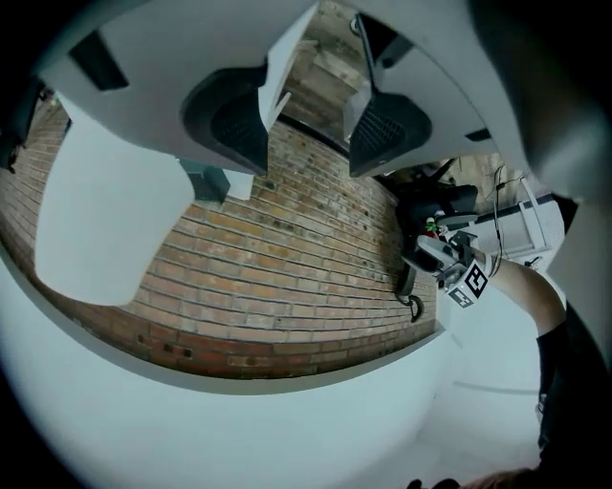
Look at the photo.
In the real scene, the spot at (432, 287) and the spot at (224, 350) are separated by 2086 millimetres, point to point.
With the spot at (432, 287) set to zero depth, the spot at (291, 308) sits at -833 millimetres.
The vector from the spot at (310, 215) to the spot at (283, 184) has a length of 206 millimetres.
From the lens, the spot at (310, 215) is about 733 millimetres away.
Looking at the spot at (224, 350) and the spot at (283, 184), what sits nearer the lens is the spot at (224, 350).
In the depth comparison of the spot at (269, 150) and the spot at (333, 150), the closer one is the spot at (269, 150).
